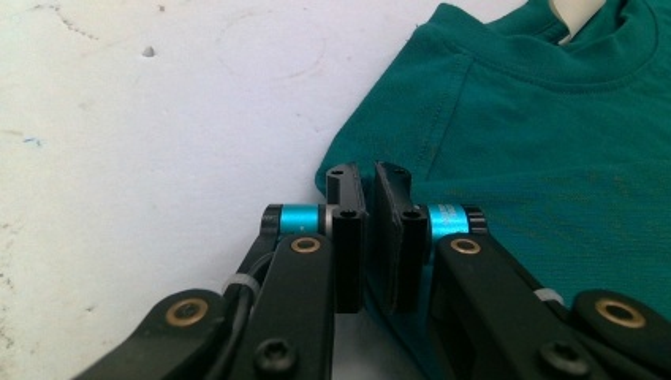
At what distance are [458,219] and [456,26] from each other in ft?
0.394

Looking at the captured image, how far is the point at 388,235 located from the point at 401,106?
6.4cm

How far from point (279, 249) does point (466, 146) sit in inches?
3.18

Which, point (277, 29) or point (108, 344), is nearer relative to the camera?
point (108, 344)

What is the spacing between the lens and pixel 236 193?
0.117 metres

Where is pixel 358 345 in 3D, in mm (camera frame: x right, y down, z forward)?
(6, 43, 95)

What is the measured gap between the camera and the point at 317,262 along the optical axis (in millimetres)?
68

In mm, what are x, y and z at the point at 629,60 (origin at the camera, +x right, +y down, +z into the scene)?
(133, -59, 155)

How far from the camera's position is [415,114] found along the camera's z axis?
0.422 ft

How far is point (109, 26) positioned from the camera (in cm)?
16.1

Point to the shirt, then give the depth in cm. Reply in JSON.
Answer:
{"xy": [553, 159], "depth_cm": 12.0}

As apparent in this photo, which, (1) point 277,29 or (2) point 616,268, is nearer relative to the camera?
(2) point 616,268

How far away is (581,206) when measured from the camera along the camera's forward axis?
105 millimetres

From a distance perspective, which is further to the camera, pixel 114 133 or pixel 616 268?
pixel 114 133

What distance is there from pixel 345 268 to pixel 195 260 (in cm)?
5.1

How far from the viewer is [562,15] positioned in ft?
0.561

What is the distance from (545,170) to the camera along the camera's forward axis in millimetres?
115

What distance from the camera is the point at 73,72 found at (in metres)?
0.145
